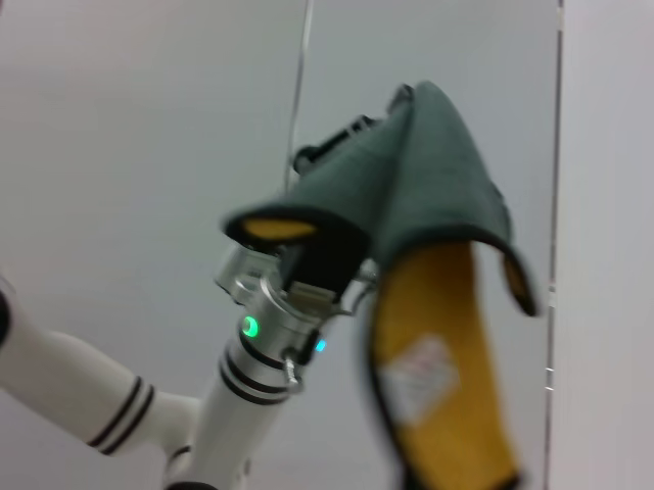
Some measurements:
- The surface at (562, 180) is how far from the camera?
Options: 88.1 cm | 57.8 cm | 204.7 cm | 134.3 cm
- 88.1 cm
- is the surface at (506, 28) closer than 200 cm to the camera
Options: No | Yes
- Yes
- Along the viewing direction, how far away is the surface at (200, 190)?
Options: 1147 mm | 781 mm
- 781 mm
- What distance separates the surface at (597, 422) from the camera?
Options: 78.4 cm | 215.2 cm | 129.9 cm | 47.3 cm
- 78.4 cm
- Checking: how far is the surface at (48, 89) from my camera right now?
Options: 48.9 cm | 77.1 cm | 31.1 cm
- 77.1 cm
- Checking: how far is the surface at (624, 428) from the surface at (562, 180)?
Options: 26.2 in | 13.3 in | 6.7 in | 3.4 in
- 13.3 in
